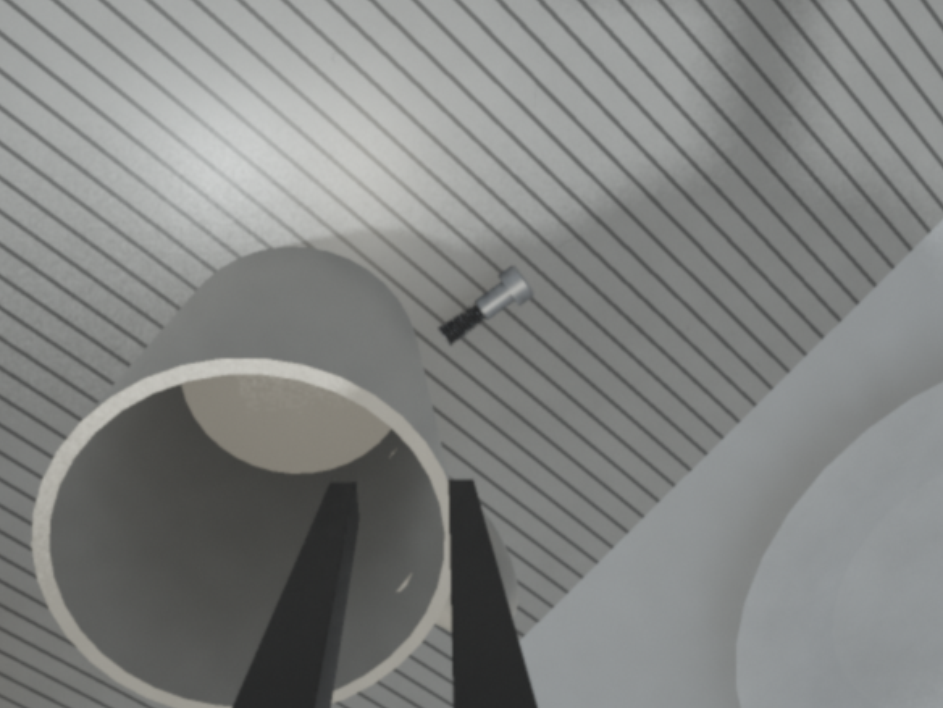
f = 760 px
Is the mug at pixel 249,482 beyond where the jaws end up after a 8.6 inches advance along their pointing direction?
no

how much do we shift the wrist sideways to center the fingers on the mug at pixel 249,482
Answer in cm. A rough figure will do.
left: 6 centimeters

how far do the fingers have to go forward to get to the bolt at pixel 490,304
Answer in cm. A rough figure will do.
approximately 12 centimeters

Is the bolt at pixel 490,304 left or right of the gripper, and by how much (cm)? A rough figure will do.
right: 2 centimeters

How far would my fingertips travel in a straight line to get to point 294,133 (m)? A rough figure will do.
approximately 0.14 meters

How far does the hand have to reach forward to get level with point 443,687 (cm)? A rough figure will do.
approximately 12 centimeters

